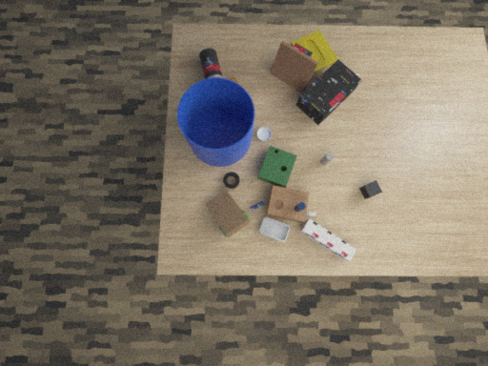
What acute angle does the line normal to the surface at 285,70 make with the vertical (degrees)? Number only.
71

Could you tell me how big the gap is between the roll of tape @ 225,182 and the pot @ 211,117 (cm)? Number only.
3

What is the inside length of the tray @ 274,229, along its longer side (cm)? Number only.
9

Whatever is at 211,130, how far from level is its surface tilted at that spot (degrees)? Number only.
0

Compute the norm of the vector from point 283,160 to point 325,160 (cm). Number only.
14

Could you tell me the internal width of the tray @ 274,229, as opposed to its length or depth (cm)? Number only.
5

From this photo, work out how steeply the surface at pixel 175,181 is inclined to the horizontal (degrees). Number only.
0

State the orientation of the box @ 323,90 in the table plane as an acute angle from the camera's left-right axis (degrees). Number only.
45

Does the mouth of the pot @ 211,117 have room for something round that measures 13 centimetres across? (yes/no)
Yes.

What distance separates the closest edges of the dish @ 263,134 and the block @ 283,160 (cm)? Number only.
3

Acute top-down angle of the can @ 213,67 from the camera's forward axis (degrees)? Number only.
18

